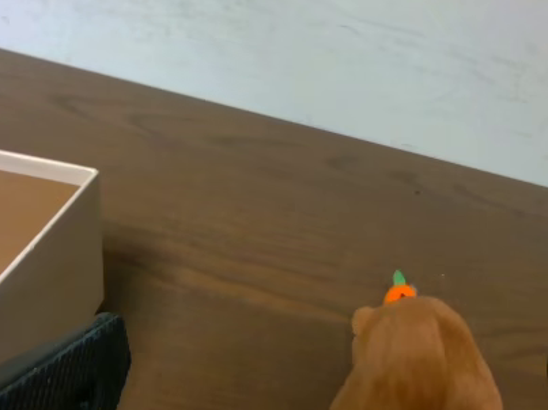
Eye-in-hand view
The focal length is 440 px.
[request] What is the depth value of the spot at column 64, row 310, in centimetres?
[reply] 24.5 centimetres from the camera.
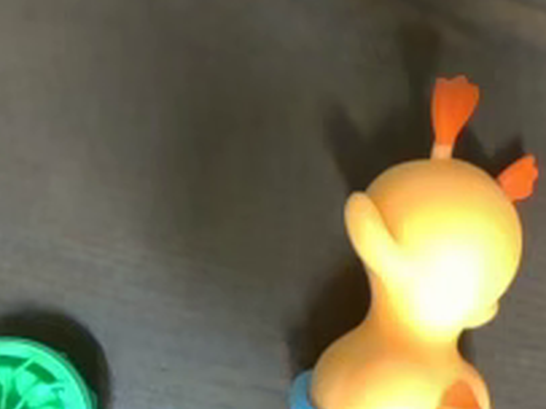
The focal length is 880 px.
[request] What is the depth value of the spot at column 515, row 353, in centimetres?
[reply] 29.0 centimetres from the camera.
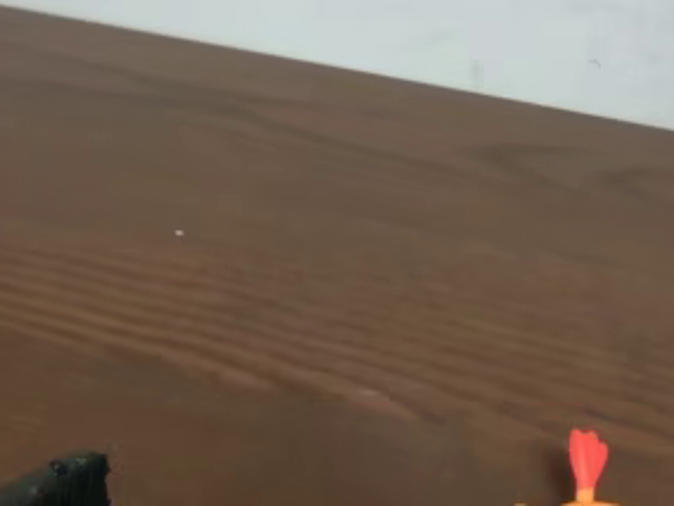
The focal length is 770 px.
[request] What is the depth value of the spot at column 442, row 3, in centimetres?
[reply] 56.6 centimetres from the camera.
